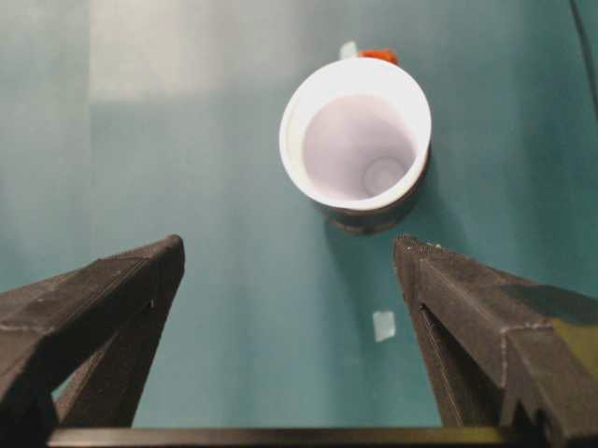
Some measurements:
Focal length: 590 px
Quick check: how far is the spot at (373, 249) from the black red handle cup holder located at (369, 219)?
46 mm.
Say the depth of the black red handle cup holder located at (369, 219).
321 mm.
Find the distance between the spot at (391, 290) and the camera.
356 mm.
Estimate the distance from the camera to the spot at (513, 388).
68 mm.
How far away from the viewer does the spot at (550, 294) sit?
81 mm.
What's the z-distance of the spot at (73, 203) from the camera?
393 mm.
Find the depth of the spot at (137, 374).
107 mm.
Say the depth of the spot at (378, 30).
399 mm.
